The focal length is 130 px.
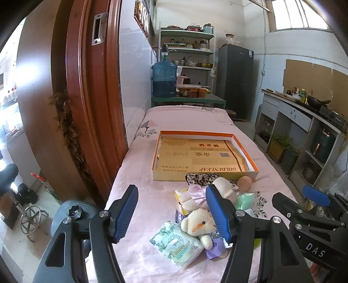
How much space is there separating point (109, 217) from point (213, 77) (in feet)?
8.549

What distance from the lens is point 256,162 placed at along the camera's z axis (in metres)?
0.401

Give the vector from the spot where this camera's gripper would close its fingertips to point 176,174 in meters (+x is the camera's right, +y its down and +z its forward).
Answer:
(0.010, 0.020, 0.193)

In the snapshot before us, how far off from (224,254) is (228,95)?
8.089 ft

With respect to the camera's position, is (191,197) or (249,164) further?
(249,164)

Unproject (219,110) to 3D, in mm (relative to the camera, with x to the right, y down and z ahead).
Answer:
(333, -294, 875)

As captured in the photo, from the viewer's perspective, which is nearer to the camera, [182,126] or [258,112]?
[182,126]

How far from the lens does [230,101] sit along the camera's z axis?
2.178 m

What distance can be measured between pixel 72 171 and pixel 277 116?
72.15 inches

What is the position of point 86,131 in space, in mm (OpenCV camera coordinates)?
(-263, -61, 340)

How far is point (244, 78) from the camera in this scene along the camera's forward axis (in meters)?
1.932

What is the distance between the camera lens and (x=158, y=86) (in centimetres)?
129.4

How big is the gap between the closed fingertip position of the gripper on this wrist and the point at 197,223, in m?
0.103

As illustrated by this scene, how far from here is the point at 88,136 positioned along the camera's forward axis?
0.348 metres

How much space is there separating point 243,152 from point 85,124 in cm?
52.0

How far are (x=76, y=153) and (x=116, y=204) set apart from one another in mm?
425

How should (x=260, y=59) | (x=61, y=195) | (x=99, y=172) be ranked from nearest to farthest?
1. (x=99, y=172)
2. (x=61, y=195)
3. (x=260, y=59)

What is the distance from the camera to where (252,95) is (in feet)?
6.997

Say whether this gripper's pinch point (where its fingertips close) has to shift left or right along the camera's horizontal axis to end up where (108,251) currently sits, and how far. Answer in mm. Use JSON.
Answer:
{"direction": "left", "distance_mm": 30}

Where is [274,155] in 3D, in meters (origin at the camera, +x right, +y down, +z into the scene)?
(1.210, 0.048, 1.245)

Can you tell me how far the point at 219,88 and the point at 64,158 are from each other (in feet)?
8.484

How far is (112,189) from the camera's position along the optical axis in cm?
31.3

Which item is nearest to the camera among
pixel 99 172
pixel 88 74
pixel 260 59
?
pixel 88 74

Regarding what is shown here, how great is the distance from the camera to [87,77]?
0.258 metres

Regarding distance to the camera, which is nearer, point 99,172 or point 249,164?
point 249,164

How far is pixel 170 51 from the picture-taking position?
77.88 inches

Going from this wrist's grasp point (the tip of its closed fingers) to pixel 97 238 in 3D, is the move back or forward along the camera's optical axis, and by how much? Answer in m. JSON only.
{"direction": "back", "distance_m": 0.080}
